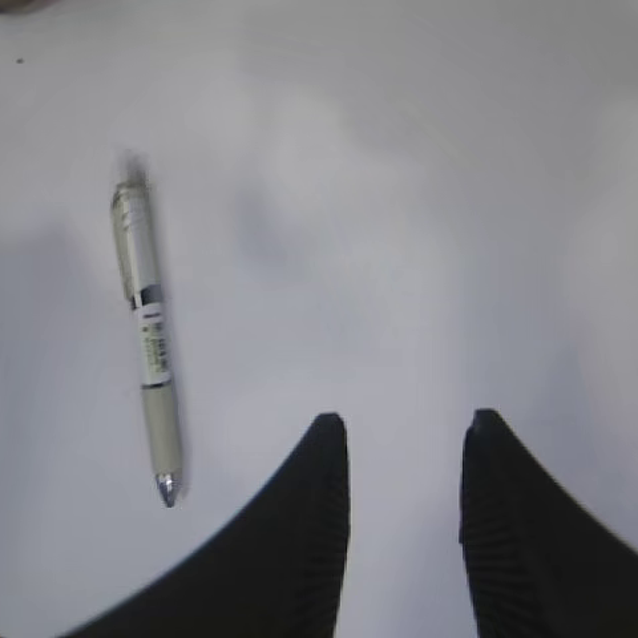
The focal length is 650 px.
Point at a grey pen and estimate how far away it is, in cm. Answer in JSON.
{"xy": [132, 205], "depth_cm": 26.9}
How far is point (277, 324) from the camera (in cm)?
27.3
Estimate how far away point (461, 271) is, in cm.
25.8
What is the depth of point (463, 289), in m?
0.259
